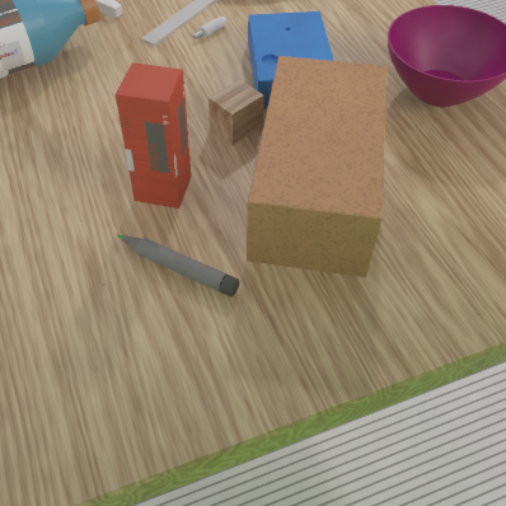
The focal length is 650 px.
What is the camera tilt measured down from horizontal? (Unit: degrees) 53
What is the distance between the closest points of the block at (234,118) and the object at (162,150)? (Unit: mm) 47
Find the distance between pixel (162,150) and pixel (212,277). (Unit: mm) 92
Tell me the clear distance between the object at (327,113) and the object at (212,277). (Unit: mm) 20
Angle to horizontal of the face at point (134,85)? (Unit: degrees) 0
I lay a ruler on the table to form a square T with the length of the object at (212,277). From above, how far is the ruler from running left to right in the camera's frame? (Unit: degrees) 64
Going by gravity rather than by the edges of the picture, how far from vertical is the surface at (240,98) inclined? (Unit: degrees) 90
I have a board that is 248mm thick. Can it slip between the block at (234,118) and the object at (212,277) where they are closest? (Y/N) N
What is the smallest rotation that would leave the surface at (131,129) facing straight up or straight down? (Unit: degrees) 90
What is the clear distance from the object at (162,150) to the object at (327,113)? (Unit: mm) 54
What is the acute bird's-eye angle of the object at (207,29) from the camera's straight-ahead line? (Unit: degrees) 43
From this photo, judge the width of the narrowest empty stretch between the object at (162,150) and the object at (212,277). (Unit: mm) 37
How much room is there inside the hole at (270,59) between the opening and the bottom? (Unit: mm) 4
